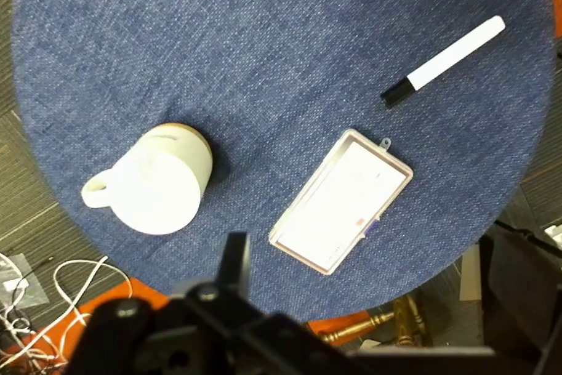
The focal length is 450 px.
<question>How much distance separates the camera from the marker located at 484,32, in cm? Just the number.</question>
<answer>46.1</answer>
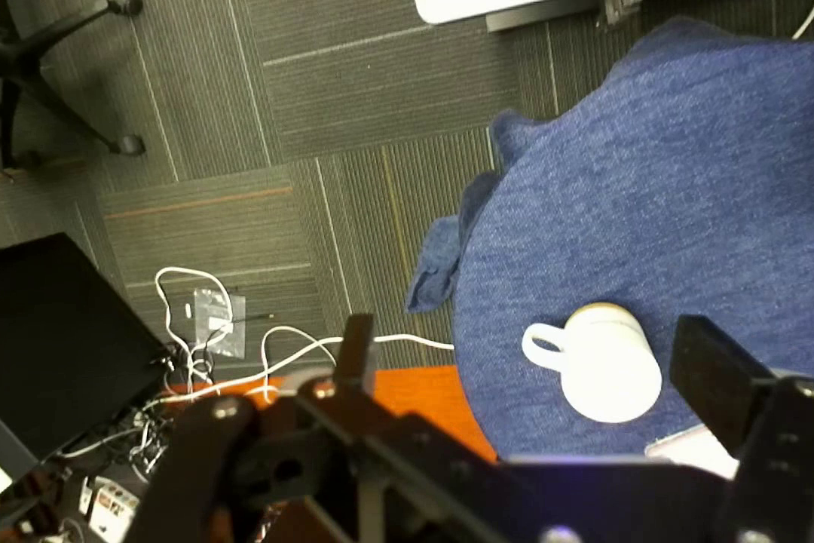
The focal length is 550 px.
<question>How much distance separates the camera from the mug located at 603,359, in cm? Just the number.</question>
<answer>51.4</answer>
